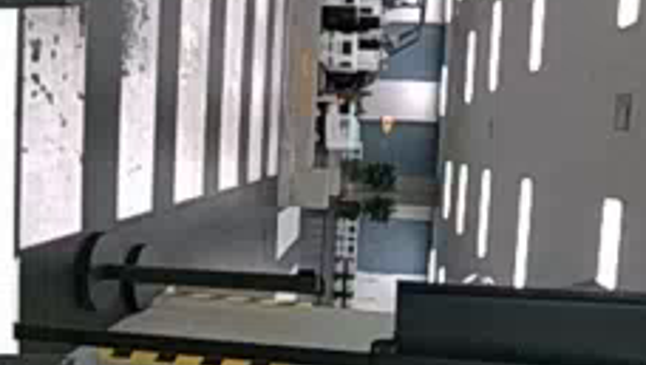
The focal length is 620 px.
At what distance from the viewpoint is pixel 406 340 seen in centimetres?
163.8

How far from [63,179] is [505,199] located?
5.985m

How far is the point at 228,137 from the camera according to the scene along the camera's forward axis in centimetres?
442.5

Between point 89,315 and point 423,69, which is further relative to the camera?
point 423,69

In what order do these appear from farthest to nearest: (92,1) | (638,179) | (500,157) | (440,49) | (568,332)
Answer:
(440,49) > (500,157) > (638,179) > (92,1) > (568,332)

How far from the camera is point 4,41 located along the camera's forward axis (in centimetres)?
172.2

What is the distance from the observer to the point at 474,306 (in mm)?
1671

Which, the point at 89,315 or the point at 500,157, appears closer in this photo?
the point at 89,315

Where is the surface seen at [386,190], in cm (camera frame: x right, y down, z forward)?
(130.5, 17.6, 1276.6)

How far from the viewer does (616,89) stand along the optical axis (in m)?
4.305

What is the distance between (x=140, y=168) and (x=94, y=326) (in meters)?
0.745

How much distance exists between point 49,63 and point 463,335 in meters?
1.540

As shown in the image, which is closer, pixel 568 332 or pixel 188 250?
pixel 568 332

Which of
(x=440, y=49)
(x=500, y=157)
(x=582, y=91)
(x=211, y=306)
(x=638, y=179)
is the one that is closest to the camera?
(x=211, y=306)

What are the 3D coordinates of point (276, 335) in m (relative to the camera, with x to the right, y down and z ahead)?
(-0.202, 0.656, 2.623)

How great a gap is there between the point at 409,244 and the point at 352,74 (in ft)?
13.654

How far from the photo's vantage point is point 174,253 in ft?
11.133

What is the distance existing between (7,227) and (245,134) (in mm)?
3251

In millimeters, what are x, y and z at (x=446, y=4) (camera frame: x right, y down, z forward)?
(2475, -3608, 12449)

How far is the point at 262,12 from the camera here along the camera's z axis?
5274 millimetres

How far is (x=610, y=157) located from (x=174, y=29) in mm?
3070

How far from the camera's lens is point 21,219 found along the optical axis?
1.885 m

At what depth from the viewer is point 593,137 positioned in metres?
4.686
